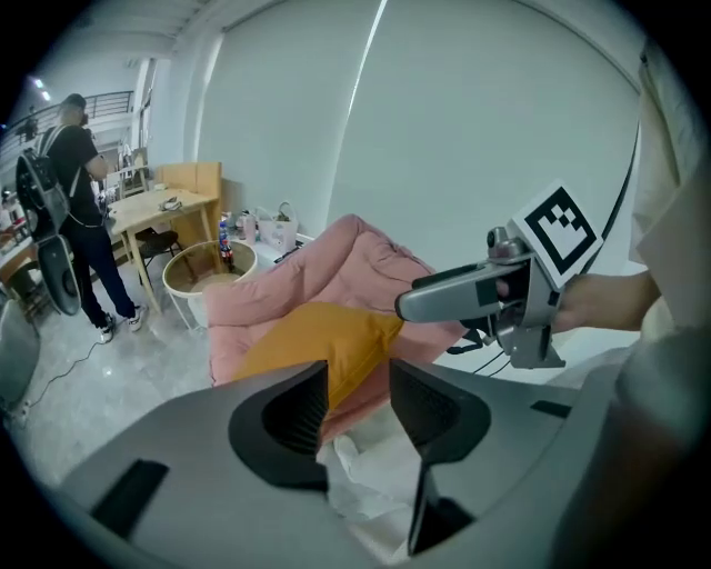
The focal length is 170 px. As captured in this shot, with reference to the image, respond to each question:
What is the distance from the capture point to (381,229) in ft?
3.114

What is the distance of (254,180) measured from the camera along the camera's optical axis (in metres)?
1.080

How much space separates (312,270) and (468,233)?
824 millimetres

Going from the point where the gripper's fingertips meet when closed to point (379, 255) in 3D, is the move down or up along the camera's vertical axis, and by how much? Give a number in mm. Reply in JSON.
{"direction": "up", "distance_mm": 149}

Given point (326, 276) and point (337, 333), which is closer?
point (337, 333)

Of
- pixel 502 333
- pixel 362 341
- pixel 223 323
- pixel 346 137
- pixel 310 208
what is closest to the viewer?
pixel 502 333

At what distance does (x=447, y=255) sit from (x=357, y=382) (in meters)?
0.919

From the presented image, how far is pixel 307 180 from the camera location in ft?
3.240

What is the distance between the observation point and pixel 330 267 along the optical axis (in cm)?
67.8

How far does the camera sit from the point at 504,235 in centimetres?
13.0

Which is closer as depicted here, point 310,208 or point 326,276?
point 326,276

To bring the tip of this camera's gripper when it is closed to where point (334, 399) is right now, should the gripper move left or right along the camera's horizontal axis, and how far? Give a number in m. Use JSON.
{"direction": "left", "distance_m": 0.038}

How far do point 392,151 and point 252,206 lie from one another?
1176 mm

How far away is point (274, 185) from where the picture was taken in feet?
3.485

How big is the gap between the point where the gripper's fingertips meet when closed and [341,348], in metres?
0.116

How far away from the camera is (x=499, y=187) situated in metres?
0.627

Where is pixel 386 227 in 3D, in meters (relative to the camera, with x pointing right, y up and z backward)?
(0.159, 0.325, -0.937)

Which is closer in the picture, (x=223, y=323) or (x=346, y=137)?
(x=223, y=323)

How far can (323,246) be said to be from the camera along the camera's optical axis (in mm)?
663

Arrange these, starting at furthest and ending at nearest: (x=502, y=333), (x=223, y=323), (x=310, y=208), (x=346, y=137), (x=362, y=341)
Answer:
(x=310, y=208)
(x=346, y=137)
(x=223, y=323)
(x=362, y=341)
(x=502, y=333)

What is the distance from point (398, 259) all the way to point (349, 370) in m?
0.400

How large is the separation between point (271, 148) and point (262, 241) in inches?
27.65

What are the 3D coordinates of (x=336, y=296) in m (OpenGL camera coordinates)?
(-0.091, -0.052, -0.672)

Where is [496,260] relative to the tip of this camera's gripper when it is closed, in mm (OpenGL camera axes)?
(113, 74, -14)

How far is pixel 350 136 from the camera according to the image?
0.735 meters

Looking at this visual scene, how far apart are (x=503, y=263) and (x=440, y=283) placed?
0.055 meters

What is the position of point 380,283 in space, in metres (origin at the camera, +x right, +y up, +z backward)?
(0.071, -0.002, -0.537)
